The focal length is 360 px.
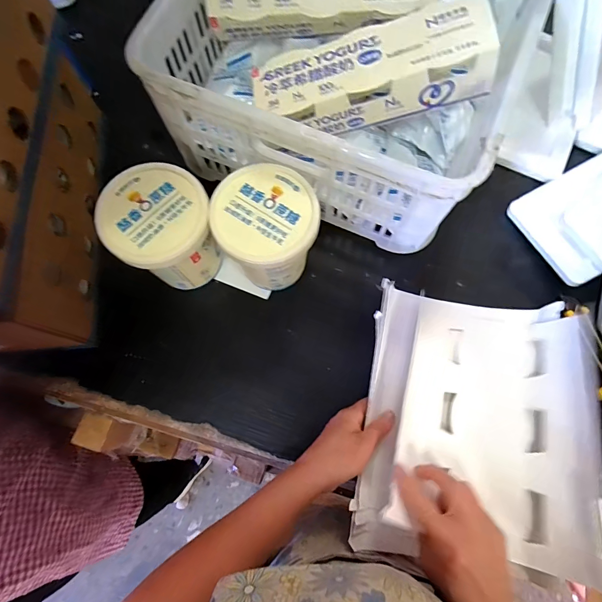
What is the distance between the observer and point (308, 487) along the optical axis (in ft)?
1.172

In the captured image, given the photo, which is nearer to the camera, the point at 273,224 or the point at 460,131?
the point at 273,224

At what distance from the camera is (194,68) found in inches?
19.55

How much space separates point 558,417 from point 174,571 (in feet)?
1.364

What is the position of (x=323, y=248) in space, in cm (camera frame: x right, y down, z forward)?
(3.3, -7.6, 52.5)

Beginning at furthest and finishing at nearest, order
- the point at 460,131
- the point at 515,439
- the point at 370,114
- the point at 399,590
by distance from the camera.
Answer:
1. the point at 460,131
2. the point at 370,114
3. the point at 515,439
4. the point at 399,590

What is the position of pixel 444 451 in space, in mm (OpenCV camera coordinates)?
(168, 176, 408)

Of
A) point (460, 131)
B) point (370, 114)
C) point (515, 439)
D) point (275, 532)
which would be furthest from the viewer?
point (460, 131)

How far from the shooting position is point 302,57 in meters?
0.446

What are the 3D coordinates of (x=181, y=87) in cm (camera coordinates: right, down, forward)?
(-12.2, -21.7, 37.5)

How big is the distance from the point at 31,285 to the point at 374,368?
38.9cm

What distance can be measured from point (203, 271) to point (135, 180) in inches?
4.97

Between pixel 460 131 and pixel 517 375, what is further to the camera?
pixel 460 131

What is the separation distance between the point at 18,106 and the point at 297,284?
0.351 metres

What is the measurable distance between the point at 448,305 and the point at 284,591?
378 mm

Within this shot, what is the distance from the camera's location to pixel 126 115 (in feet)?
2.361

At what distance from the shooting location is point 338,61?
0.428 m

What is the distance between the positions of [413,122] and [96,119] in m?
0.457

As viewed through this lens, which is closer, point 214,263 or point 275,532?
point 275,532

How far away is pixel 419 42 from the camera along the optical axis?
401mm

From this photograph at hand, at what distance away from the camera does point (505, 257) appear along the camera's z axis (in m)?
0.512

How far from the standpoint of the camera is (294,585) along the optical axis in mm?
268

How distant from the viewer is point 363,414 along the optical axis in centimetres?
41.7
